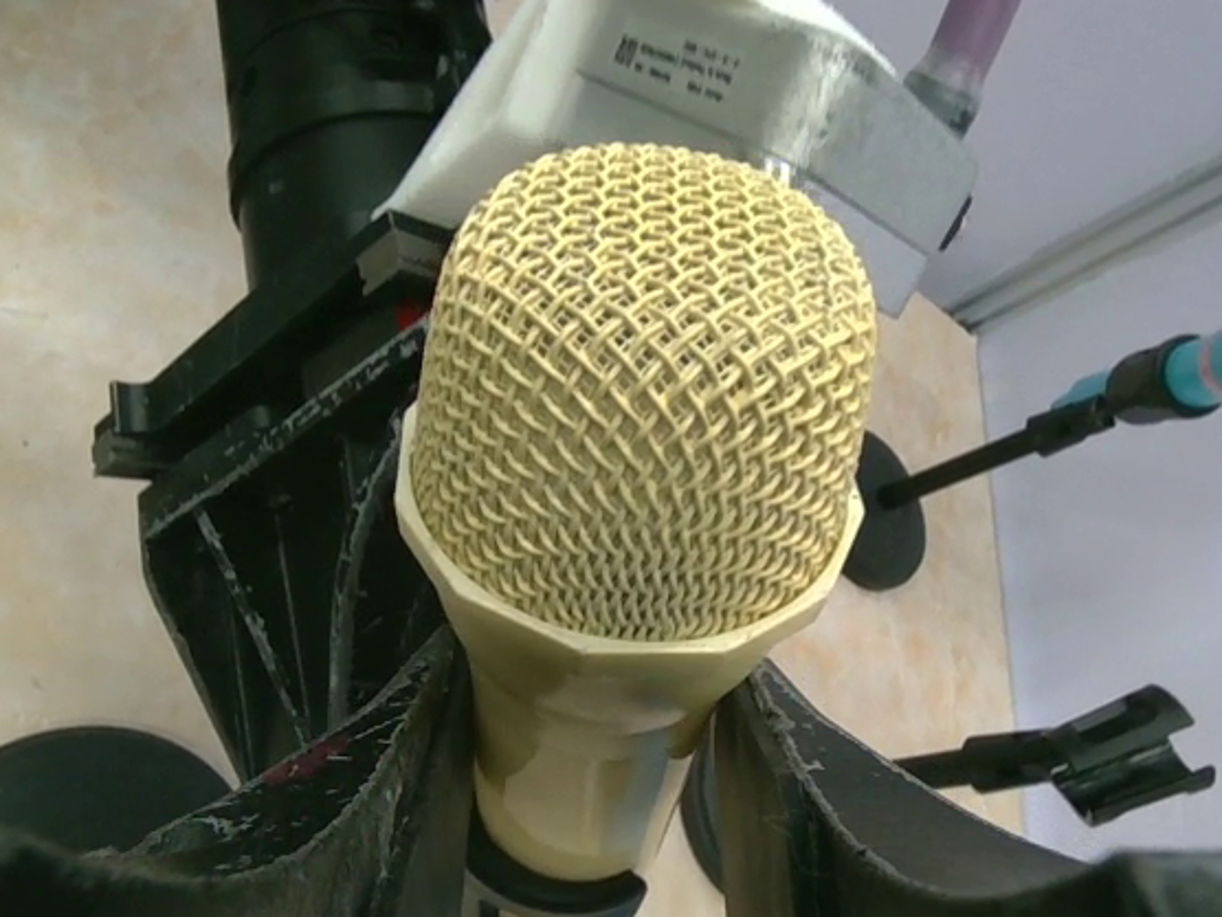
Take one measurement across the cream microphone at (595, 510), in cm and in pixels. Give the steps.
Physical size ≈ 4.7 cm
Opposite edges: (396, 493), (854, 533)
Size in pixels = √((854 − 396)² + (533 − 493)²) = 460 px
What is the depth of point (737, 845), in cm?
11.7
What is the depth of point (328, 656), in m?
0.161
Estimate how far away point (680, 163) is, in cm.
8.7
